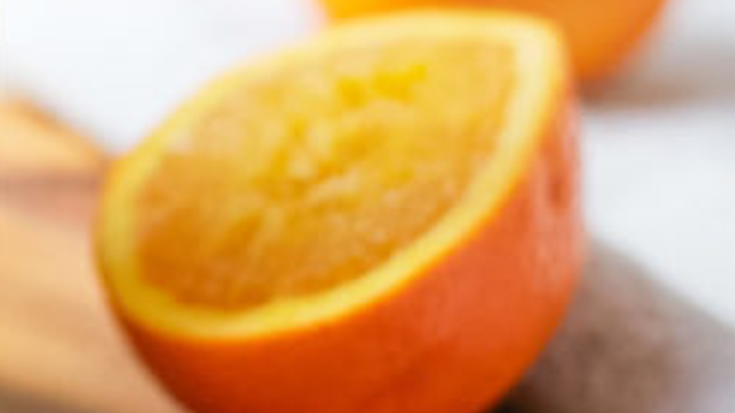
The distance from the camera to the spot at pixel (87, 49) is 0.78 metres.
The orange half sits 0.66 metres from the camera.
Relative to the camera, the spot at pixel (438, 81) sits at a depth of 0.67 metres.
Measured point to point, the orange half at (355, 230) and the spot at pixel (438, 81) are 0.03 metres apart.
Going straight from the spot at pixel (459, 87) to the spot at pixel (87, 49) covers 0.12 metres.
